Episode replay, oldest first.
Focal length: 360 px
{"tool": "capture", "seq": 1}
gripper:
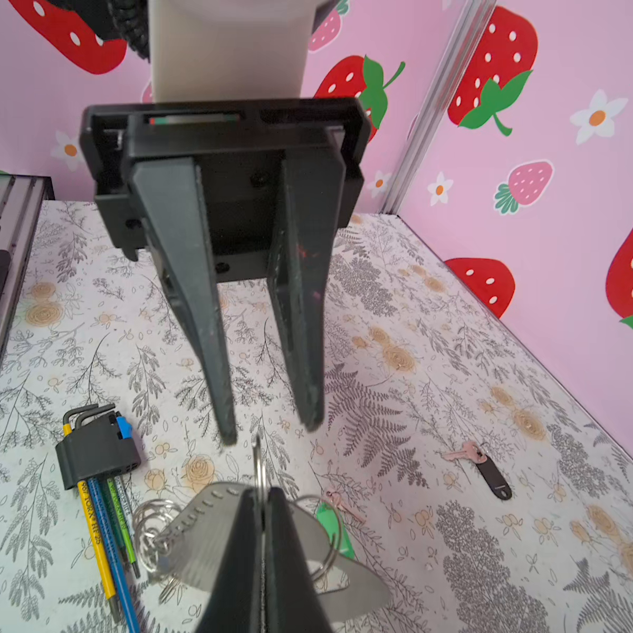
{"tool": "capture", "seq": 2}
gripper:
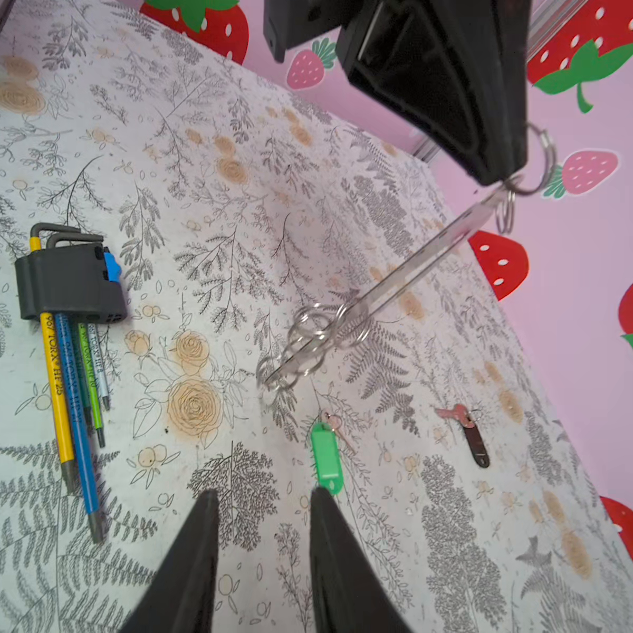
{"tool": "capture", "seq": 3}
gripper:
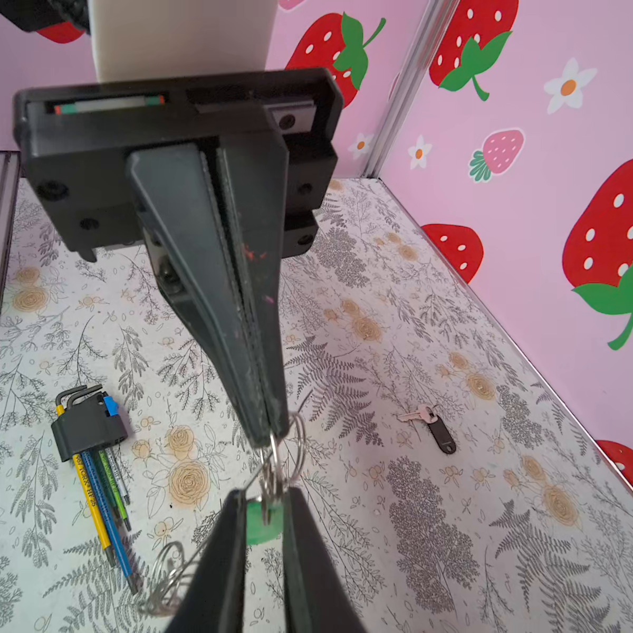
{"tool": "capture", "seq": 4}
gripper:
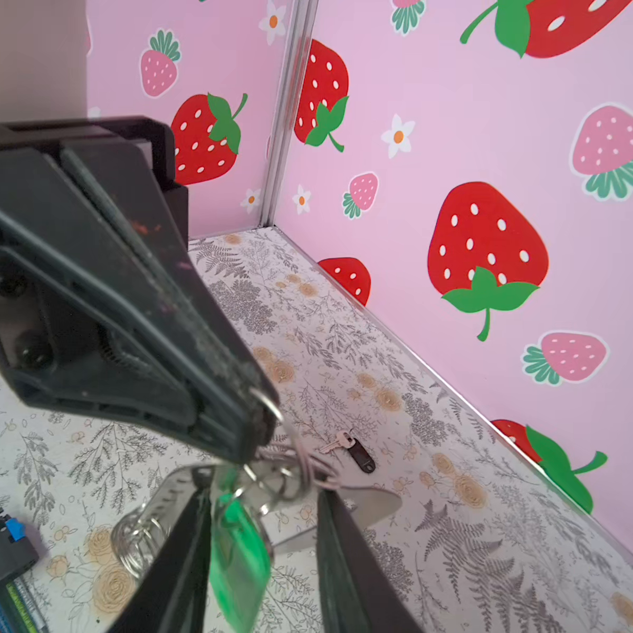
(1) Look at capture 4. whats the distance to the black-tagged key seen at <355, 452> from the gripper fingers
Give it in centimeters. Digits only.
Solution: 41.7
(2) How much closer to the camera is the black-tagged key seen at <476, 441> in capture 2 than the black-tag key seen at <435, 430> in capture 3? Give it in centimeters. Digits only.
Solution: 6.6
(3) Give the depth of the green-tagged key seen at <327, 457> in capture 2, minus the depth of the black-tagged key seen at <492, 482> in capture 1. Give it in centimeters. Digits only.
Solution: -10.6
